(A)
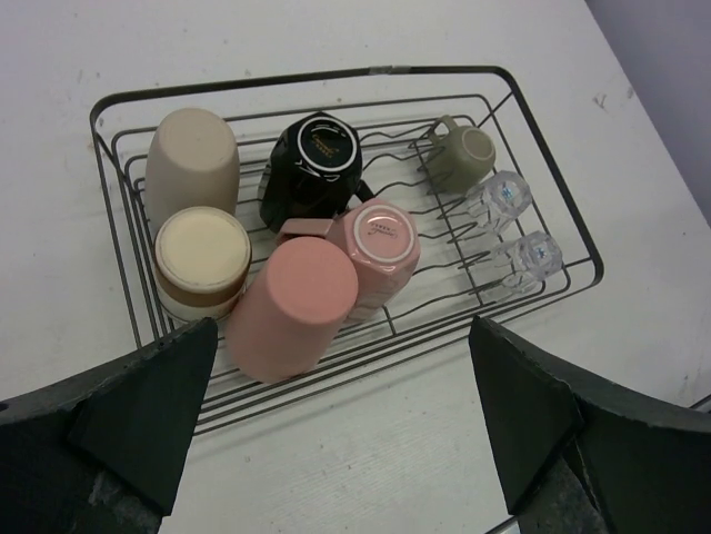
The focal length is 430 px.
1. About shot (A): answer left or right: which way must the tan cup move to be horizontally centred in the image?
Right.
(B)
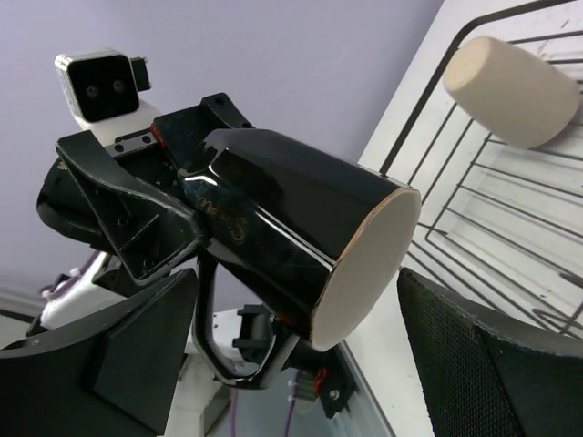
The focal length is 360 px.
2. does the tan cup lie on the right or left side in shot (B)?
Right.
